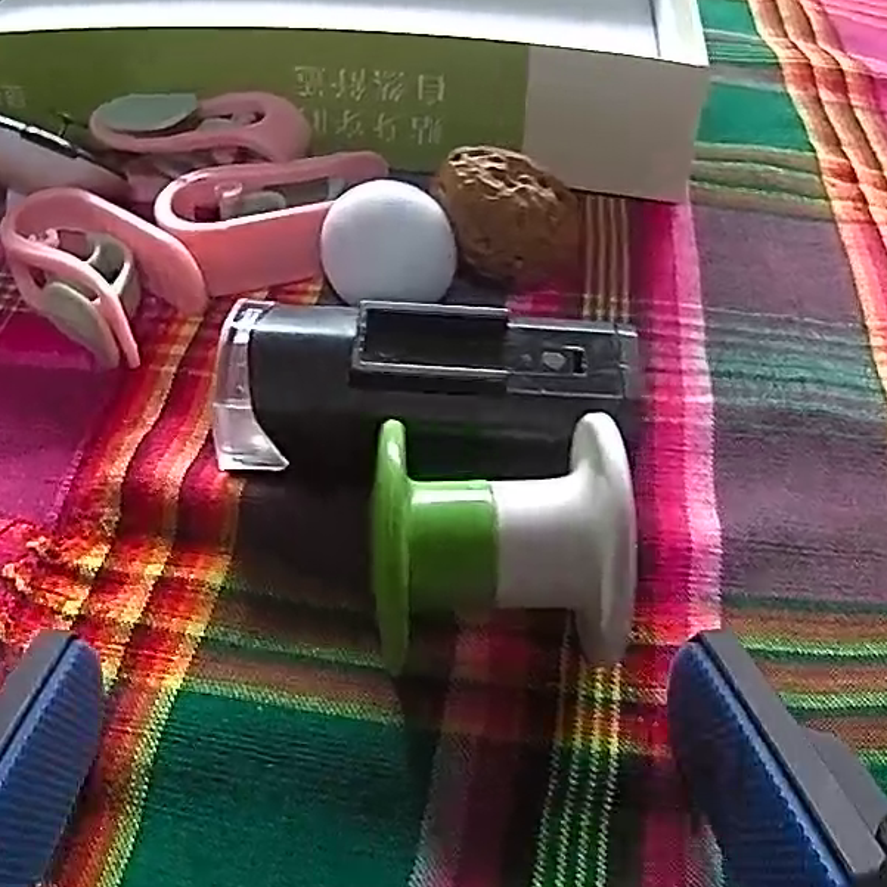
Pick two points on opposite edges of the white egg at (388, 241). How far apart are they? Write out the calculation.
True size ≈ 2.5 cm
Opposite edges: (319, 243), (455, 240)
Size in the image = √((455 − 319)² + (243 − 240)²) = 136 px
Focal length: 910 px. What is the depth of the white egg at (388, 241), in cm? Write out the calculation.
Distance from the camera = focal length × true size / size in the image = 910 × 2.5 / 136 = 16.7 cm
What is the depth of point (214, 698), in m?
0.12
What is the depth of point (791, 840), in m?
0.07
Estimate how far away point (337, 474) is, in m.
0.14
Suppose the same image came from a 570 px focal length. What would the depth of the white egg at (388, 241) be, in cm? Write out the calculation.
Distance from the camera = focal length × true size / size in the image = 570 × 2.5 / 136 = 10.5 cm
